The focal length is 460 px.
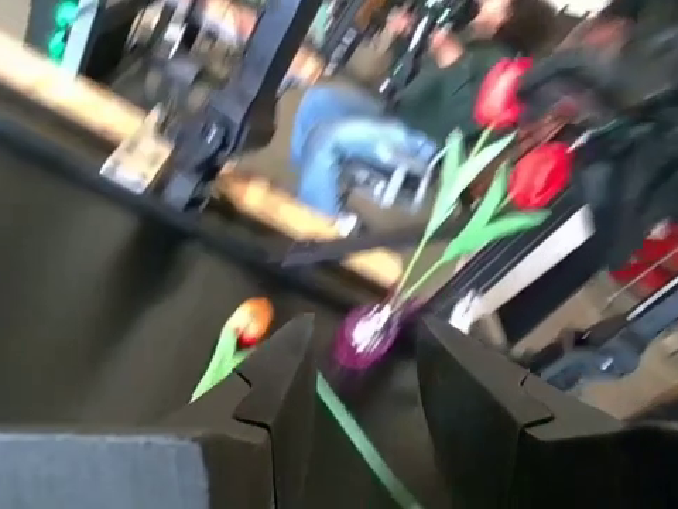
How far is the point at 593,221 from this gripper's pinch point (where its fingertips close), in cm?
24.3

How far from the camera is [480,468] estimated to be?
72 mm

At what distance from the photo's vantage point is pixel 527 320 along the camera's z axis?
2.575 meters

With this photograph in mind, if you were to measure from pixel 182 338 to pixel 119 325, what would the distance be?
5.6cm

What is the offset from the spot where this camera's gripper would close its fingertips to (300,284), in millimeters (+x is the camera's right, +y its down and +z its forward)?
(-56, 18, 460)

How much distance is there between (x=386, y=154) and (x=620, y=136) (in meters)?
1.692

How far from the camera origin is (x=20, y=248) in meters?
0.383

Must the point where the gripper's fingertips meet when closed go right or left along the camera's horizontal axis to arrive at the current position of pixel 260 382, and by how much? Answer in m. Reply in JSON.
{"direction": "left", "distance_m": 0.020}

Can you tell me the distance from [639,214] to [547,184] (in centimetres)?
5.5

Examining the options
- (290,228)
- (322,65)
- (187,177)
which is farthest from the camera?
(322,65)

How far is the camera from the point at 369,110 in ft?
6.398

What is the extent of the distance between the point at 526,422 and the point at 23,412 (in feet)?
1.130

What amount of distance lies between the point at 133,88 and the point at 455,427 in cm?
217.0

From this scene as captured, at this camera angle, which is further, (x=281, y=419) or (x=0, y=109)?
(x=0, y=109)

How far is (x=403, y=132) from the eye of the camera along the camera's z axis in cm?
192.1

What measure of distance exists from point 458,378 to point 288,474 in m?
0.032

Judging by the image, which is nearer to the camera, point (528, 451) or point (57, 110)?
point (528, 451)

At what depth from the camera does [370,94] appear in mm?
1636

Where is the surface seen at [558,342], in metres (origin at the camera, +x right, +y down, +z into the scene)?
(0.339, 0.137, 0.711)

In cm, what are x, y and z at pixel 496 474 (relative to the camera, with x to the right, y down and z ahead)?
(2.3, 3.2, 6.7)

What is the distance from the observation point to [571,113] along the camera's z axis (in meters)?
0.281

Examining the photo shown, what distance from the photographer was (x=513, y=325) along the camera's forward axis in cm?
264.6

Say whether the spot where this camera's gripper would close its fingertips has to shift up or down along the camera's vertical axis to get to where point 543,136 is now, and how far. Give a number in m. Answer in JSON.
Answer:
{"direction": "up", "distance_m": 0.100}

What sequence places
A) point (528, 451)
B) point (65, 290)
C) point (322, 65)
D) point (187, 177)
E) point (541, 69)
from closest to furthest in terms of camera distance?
point (528, 451) → point (541, 69) → point (65, 290) → point (187, 177) → point (322, 65)

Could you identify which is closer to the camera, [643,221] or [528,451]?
[528,451]

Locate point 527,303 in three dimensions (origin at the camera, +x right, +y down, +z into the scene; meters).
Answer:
(1.058, 0.274, 2.586)

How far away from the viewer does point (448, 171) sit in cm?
43.3
